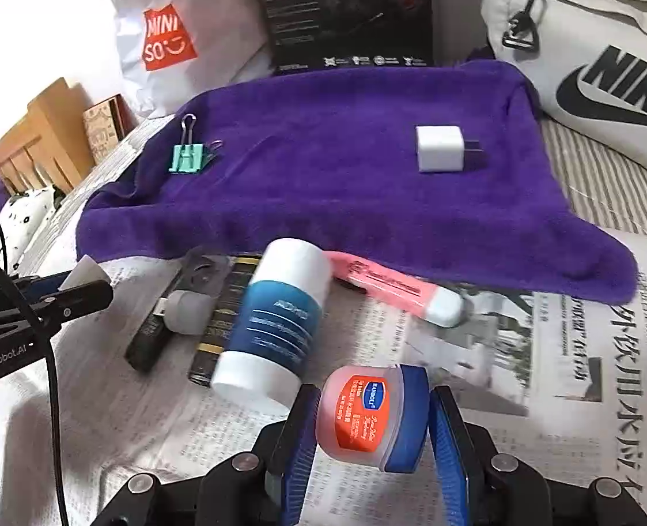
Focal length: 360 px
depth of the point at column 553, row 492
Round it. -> 6 centimetres
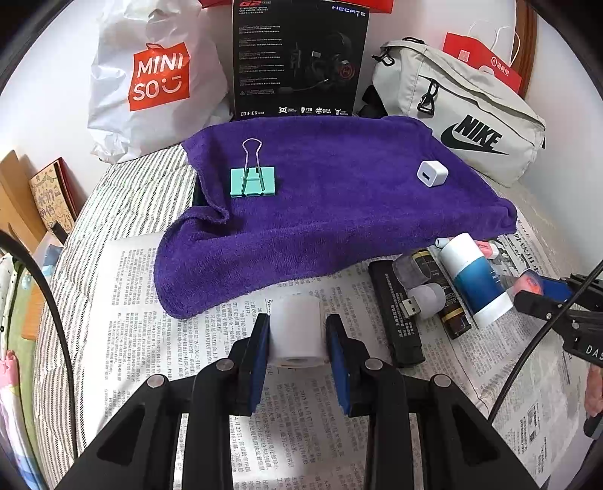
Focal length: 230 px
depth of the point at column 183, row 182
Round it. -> 23 centimetres
